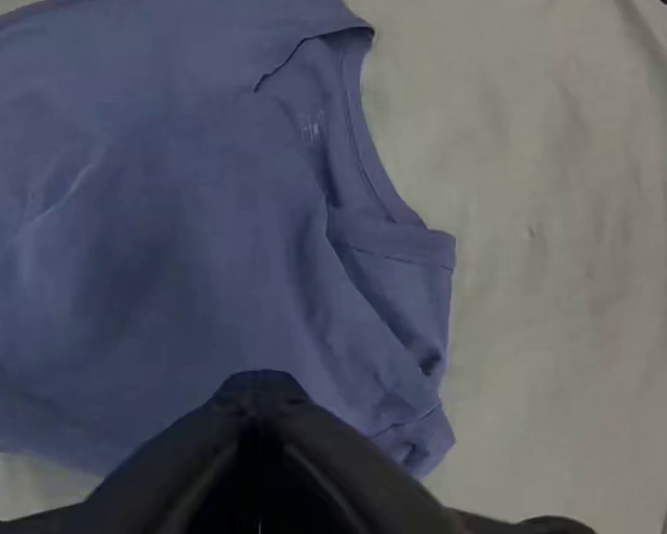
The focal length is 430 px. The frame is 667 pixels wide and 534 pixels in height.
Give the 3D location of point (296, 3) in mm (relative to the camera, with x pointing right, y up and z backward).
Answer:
(-24, 210, -297)

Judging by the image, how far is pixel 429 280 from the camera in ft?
0.66

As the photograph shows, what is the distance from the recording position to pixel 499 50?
28.4 cm

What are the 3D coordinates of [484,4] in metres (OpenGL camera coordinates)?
(0.142, 0.220, -0.314)

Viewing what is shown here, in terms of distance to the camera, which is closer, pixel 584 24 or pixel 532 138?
pixel 532 138

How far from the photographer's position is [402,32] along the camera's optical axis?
288 mm

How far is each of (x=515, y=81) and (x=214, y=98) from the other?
20.8 cm

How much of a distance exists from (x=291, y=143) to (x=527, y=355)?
0.543 feet

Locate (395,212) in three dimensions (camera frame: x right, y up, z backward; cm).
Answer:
(3.2, 2.7, -21.6)

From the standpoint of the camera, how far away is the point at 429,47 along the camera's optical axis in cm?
28.0

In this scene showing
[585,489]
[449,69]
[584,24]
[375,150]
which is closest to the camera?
[585,489]

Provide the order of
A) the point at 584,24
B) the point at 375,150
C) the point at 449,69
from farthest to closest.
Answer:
the point at 584,24 → the point at 449,69 → the point at 375,150

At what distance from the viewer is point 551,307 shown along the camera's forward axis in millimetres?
198

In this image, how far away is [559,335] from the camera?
19.2cm

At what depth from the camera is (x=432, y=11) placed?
0.30 meters

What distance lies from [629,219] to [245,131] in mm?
237

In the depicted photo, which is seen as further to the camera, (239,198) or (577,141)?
(577,141)

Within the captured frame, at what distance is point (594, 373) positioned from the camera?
0.602ft

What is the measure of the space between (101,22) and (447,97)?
0.28m

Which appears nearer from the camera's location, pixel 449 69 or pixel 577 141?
pixel 577 141

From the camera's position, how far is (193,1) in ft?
0.96

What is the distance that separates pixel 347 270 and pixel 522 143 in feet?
0.46

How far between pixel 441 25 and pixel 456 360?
25.4 centimetres
